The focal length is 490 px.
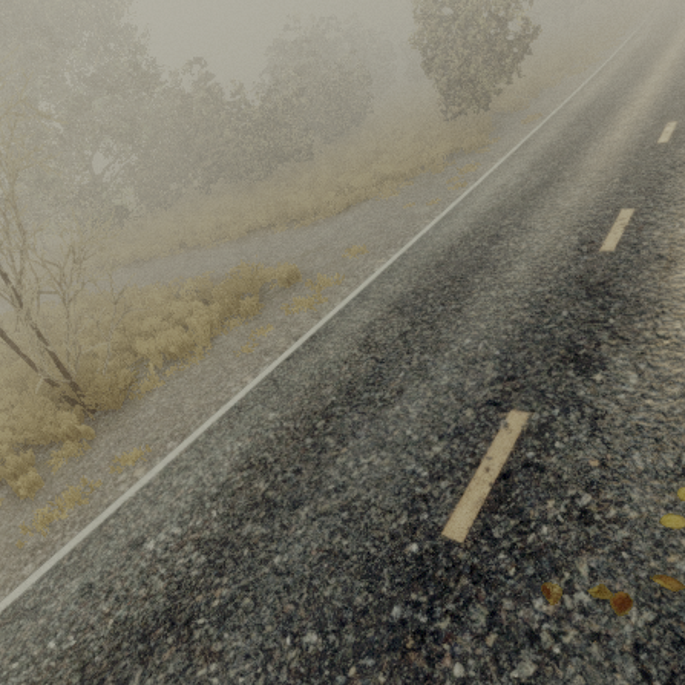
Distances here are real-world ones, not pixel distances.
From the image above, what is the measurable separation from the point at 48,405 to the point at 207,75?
60.7ft

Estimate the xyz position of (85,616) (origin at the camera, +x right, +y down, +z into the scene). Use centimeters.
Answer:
(-227, 237, 440)

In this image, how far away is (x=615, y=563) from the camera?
3.56 meters

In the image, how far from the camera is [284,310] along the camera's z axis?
9314 millimetres

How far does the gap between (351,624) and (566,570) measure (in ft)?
4.89

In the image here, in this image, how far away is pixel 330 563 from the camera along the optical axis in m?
4.12

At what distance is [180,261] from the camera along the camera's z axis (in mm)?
15784

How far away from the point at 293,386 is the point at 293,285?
13.6 ft

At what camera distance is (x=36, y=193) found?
18.3 meters

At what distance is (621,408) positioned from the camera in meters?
4.63

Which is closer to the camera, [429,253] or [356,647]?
[356,647]

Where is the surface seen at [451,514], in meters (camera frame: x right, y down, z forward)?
(0.84, 1.34, 4.19)

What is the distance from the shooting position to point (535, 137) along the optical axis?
551 inches

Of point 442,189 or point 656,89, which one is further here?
point 656,89

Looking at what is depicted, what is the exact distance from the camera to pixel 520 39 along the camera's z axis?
49.9ft

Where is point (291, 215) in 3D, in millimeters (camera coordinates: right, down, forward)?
(-1695, -4205, 15596)

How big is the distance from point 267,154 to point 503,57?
396 inches

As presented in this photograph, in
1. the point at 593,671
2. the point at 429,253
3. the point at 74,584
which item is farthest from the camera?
the point at 429,253

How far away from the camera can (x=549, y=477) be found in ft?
13.9

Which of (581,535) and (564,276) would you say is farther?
(564,276)

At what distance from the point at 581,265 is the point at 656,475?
3.65 metres

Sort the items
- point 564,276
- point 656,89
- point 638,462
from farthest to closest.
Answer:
point 656,89 → point 564,276 → point 638,462
